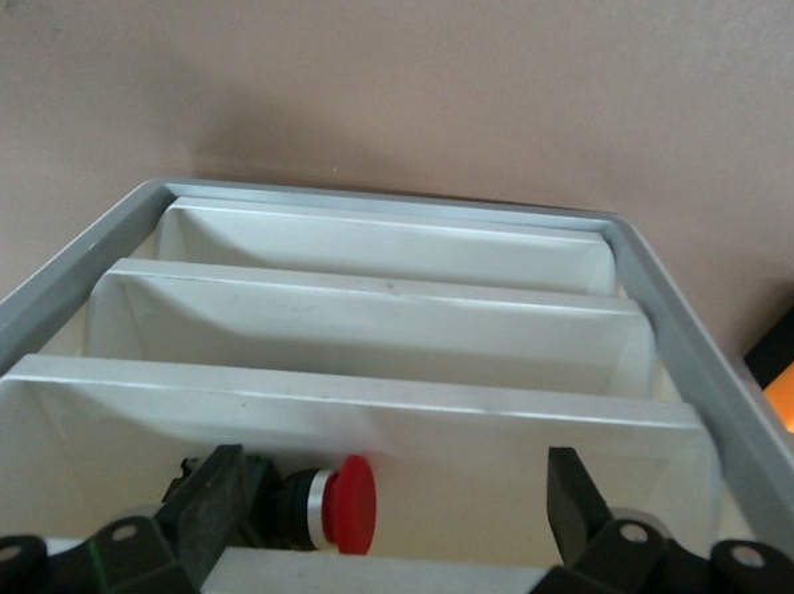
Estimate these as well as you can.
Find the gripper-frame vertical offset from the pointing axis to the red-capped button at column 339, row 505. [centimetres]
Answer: down by 2.2
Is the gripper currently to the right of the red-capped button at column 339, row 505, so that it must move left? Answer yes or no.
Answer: Yes
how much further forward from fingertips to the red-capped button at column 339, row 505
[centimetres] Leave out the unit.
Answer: 2.1
